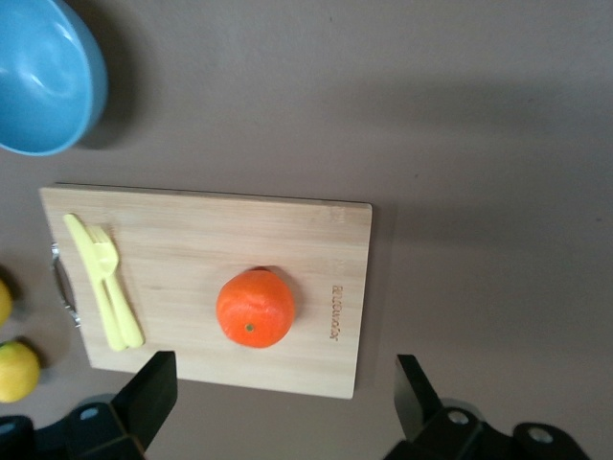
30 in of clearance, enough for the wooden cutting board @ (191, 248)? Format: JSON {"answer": true}
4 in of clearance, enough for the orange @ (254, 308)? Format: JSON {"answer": true}
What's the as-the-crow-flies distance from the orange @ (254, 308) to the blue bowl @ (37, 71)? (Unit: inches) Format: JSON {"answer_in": 11.0}
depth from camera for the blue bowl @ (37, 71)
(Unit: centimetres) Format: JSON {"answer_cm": 32.1}
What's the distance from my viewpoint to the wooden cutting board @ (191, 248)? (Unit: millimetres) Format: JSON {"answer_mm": 377}
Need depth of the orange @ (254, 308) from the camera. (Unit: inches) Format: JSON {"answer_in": 13.1}
